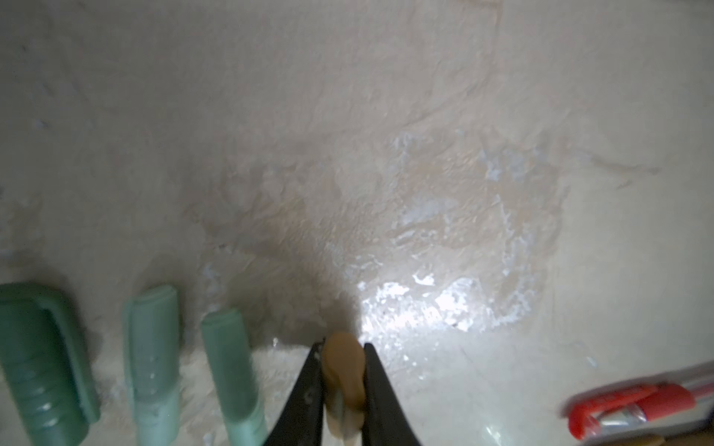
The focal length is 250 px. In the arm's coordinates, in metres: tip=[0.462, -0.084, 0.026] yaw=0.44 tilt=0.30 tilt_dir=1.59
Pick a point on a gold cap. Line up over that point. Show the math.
Gold cap: pixel (342, 380)
Spot straight below the gripper: (340, 359)
Gap right in the picture ~ -0.002 m
Gap up in the picture ~ 0.012 m (as if seen from straight overhead; perspective puts the point's pixel below the landing spot)
Picture right, in the arm's axes = (cos(yaw), sin(yaw)) = (cos(0.44), sin(0.44)) = (0.905, 0.426)
Picture up, in the arm's axes = (-sin(yaw), cos(yaw)) = (-0.426, 0.905)
Move = gap right * picture right + gap up * picture up = -0.002 * (0.905, 0.426) + 0.012 * (-0.426, 0.905) = (-0.007, 0.010) m
New position = tip + move = (0.462, -0.084) + (-0.007, 0.010) = (0.455, -0.074) m
Distance to move = sqrt((-0.007)**2 + 0.010**2) = 0.012 m
Lined up before the move (within 0.02 m)? 0.012 < 0.02, so yes
